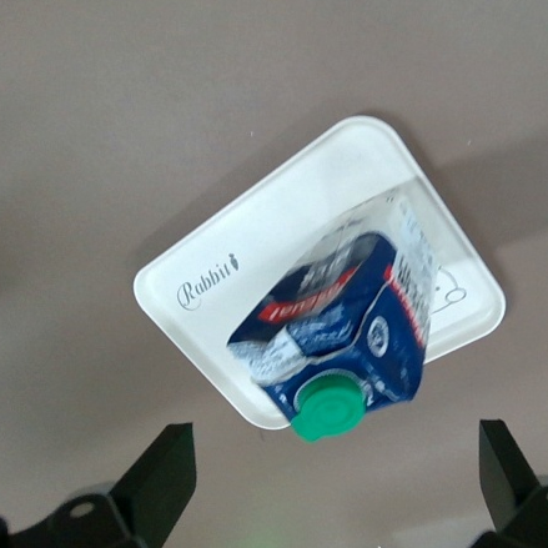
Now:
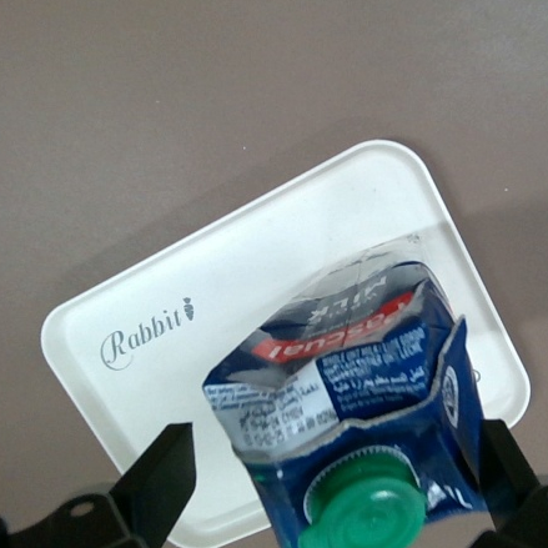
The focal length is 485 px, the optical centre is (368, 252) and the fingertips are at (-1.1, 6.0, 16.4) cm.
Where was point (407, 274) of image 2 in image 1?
[362, 247]
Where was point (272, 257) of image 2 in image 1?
[289, 217]
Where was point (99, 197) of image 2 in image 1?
[152, 185]
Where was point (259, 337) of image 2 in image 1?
[266, 301]
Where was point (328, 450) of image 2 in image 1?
[300, 376]
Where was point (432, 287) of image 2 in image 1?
[372, 261]
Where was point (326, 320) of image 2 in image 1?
[310, 284]
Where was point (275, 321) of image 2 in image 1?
[280, 285]
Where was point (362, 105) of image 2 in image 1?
[340, 87]
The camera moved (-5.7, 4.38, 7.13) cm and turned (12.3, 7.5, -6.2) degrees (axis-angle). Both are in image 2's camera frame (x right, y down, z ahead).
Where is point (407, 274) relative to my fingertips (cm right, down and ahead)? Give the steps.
In image 1: (362, 247)
Lens distortion: small
Without the rotation = (362, 247) rotated by (-12.3, -7.5, 6.2) degrees = (292, 349)
Parallax in x = 292 - 407 = -115 px
Pixels from centre = 292 - 368 = -76 px
Depth = (focal length · move right - pixels from centre · move ahead) / parallax = (485 · (-5.7) - (-76) · 7.13) / (-115) = (-2764.5 - (-541.88)) / (-115) = -2222.62 / (-115) = 19.3 cm
Right of the camera = (x - centre x) · depth / focal length = (407 - 368) · 19.3 / 485 = 1.6 cm
Down from the camera = (y - centre y) · depth / focal length = (274 - 252) · 19.3 / 485 = 0.9 cm
Offset = (right, down, depth) - fingertips = (1.6, 0.9, 19.3) - (-1.1, 6.0, 16.4) = (2.7, -5.1, 2.9) cm
Would closing now pinch that exact spot? no
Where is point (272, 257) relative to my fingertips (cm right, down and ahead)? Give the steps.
In image 1: (289, 217)
Lens distortion: small
Without the rotation = (289, 217) rotated by (-12.3, -7.5, 6.2) degrees = (220, 310)
Parallax in y = 310 - 257 = 53 px
Pixels from centre = 310 - 252 = 58 px
Depth = (focal length · move down - pixels from centre · move ahead) / parallax = (485 · 4.38 - 58 · 7.13) / 53 = (2124.3 - 413.54) / 53 = 1710.76 / 53 = 32.3 cm
Right of the camera = (x - centre x) · depth / focal length = (272 - 368) · 32.3 / 485 = -6.4 cm
Down from the camera = (y - centre y) · depth / focal length = (257 - 252) · 32.3 / 485 = 0.3 cm
Offset = (right, down, depth) - fingertips = (-6.4, 0.3, 32.3) - (-1.1, 6.0, 16.4) = (-5.3, -5.7, 15.9) cm
Would closing now pinch that exact spot? no
